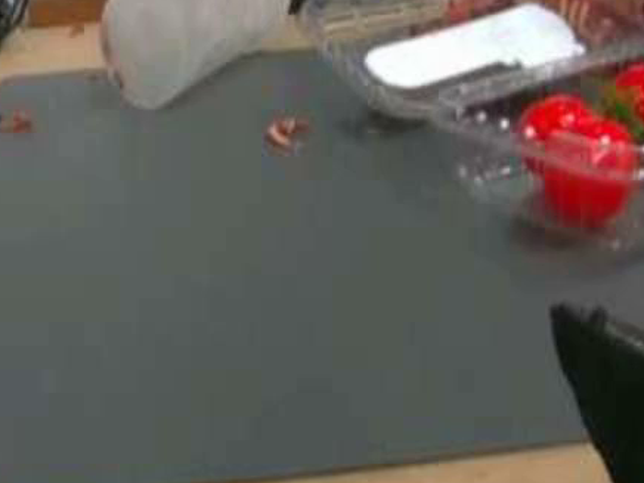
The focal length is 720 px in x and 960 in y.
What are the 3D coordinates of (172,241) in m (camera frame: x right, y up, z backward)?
(-0.058, 0.000, -0.275)

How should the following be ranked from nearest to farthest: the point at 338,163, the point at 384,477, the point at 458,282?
the point at 384,477 < the point at 458,282 < the point at 338,163

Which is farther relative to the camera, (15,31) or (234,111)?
(15,31)

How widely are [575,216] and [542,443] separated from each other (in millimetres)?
103

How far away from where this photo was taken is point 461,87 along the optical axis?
0.353 m

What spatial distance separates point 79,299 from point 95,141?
15.5 centimetres

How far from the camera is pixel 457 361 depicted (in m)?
0.212

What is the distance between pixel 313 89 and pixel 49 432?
293mm

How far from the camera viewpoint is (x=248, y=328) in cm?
22.3

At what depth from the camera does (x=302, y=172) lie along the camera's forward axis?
334mm

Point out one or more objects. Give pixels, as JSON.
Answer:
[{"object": "clear plastic clamshell box", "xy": [606, 133]}]

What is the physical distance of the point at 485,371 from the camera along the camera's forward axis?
20.8 cm

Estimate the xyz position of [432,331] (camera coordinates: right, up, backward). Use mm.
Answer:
(32, -21, -224)

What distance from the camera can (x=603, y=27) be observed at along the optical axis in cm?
43.8

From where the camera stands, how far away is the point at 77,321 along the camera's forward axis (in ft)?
0.734

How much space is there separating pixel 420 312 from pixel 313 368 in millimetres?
43

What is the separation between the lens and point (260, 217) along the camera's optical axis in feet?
0.962

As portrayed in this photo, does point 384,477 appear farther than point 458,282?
No
